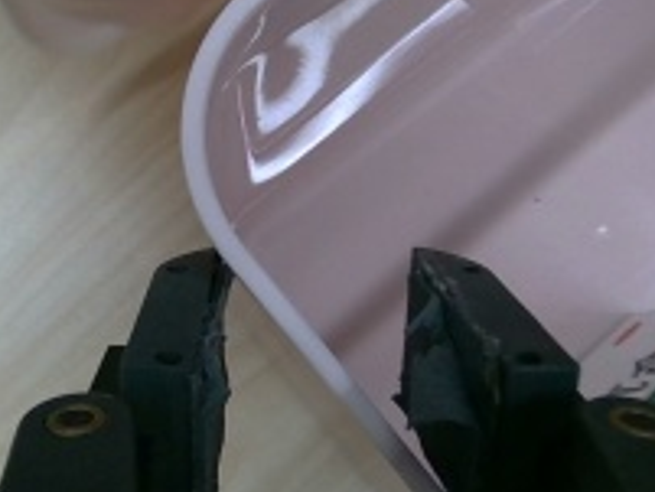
Question: For pixel (262, 255) and pixel (158, 418), how much farther from the camera is the first? No need to be exact.
Answer: Just about 13 cm.

Question: Camera-to-pixel (60, 239) range? No need to be exact.
Answer: It's 20 cm away.

Question: Depth estimate for pixel (278, 164), please. No need to be exact.
Answer: About 21 cm from the camera.

